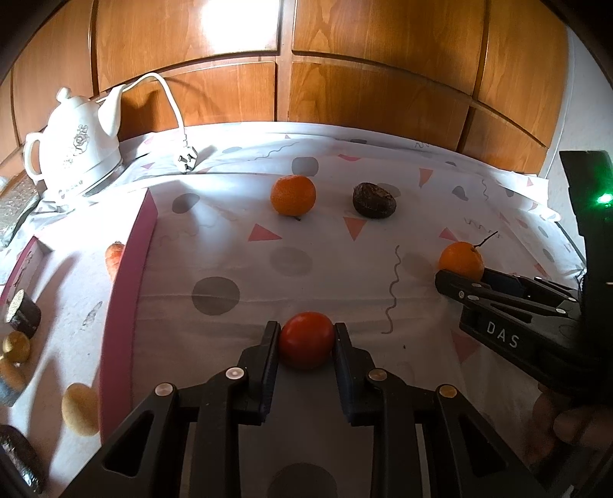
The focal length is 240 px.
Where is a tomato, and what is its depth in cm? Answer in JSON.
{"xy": [306, 344], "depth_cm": 10.1}
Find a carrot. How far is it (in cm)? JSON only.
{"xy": [114, 254], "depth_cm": 12.7}
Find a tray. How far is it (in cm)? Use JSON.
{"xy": [128, 291], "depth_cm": 11.5}
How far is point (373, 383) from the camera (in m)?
0.07
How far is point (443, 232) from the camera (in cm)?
21.3
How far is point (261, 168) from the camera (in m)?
0.25
